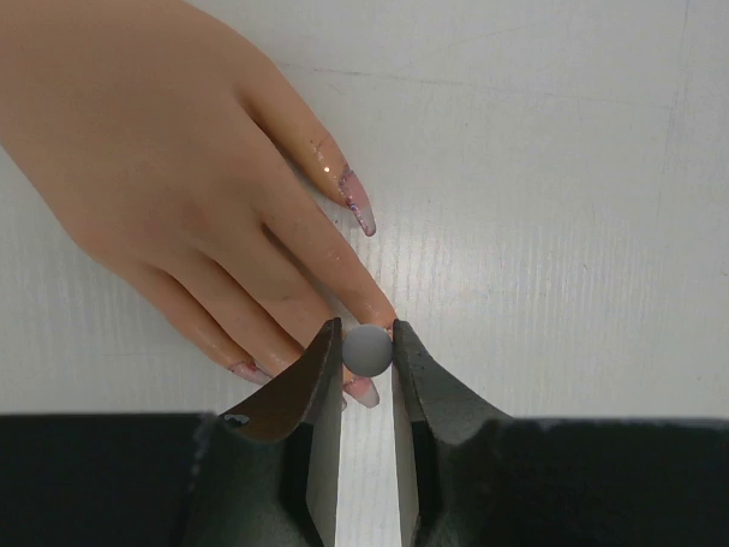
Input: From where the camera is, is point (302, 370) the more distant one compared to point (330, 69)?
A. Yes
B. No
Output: B.
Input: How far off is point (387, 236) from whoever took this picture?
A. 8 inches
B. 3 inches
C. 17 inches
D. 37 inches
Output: A.
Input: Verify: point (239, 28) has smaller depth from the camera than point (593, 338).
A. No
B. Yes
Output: B.
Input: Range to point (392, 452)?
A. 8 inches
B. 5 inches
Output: A.
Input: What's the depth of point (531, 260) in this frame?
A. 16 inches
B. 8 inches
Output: B.
